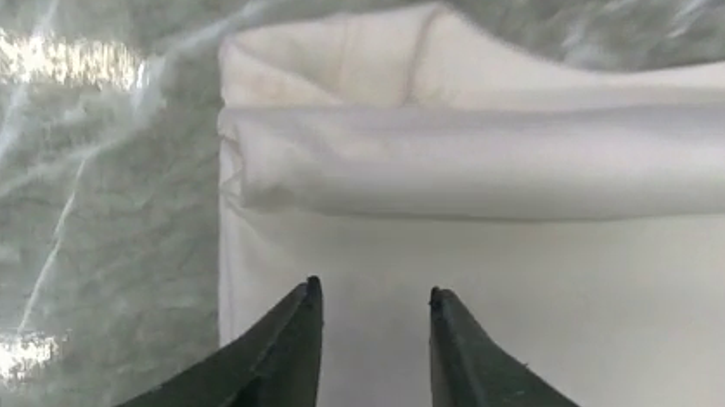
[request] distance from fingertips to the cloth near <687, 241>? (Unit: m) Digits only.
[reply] 0.129
